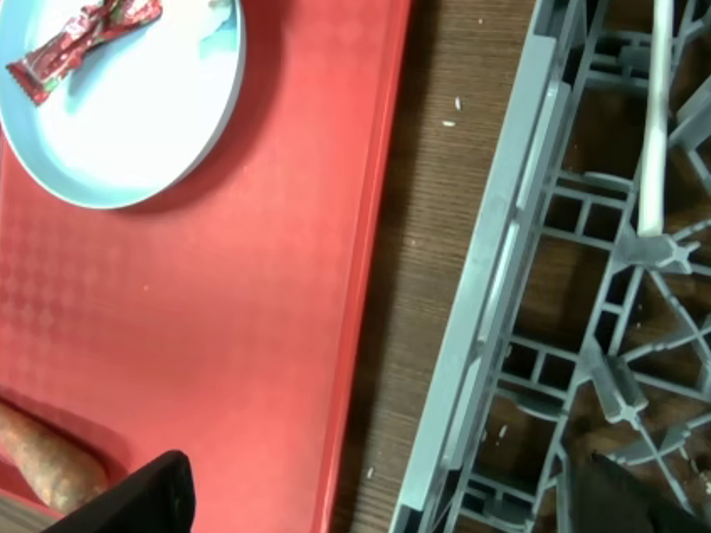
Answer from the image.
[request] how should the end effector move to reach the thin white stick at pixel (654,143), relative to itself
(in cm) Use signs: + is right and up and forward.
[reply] 10.6, 3.1, 14.6
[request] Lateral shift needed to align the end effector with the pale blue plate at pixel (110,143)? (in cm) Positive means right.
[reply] -17.2
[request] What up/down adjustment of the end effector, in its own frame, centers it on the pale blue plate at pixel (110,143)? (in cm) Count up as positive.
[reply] 0.7
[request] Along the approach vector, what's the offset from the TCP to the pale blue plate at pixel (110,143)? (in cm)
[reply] 26.9
